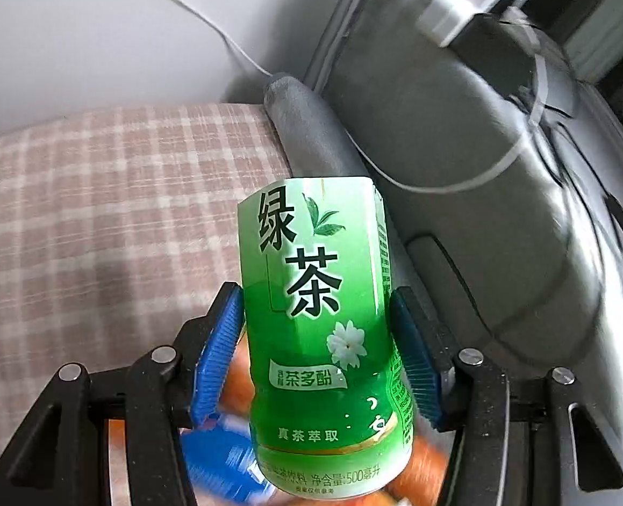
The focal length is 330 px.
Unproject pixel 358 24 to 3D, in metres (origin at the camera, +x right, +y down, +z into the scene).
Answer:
(0.046, -0.221, 0.266)

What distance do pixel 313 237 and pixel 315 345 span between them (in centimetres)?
3.3

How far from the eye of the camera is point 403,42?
0.22 metres

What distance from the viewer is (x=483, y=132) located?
0.19 metres

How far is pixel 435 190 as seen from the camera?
237mm

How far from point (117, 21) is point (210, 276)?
9.14 inches

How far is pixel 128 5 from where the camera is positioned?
6.95 inches

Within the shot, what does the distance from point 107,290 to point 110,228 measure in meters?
0.06

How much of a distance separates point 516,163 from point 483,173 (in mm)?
26

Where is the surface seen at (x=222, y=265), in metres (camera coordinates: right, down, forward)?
(-0.076, 0.011, 0.276)

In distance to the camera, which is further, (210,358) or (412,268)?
(412,268)

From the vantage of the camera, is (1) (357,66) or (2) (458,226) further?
(1) (357,66)

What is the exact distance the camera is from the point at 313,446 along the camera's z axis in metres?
0.09

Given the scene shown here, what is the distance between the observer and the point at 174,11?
20.1 cm

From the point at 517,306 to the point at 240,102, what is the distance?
1.091 ft

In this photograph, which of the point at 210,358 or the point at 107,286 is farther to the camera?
the point at 107,286

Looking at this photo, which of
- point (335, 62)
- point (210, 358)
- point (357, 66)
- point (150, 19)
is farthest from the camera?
point (335, 62)

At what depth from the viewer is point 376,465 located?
0.300 ft

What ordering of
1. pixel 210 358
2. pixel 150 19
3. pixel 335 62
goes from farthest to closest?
pixel 335 62
pixel 150 19
pixel 210 358

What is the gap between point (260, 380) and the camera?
105 millimetres

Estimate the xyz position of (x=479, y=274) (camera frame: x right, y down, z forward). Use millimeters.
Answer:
(118, 18, 213)

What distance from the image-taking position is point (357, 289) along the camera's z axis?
102 mm

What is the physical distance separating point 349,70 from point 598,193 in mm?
257
